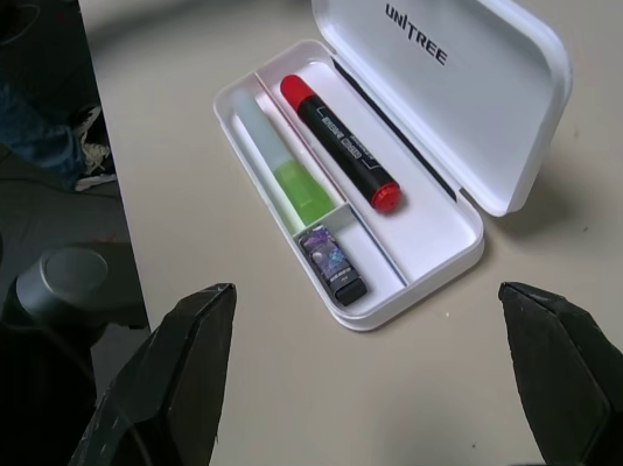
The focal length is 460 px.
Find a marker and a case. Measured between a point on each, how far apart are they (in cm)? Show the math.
Marker: pixel (379, 189), depth ≈ 24.2 cm
Case: pixel (449, 82), depth ≈ 21.4 cm
Offset across the image ≈ 5.5 cm
Depth offset = 24.2 - 21.4 = 2.8 cm
Total distance = √(offset across the image² + depth offset²) = √(5.5² + 2.8²) = 6.2 cm
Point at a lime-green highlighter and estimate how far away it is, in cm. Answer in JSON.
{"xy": [309, 198], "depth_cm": 24.5}
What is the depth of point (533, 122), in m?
0.17
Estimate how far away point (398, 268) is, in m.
0.23
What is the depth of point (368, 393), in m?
0.21
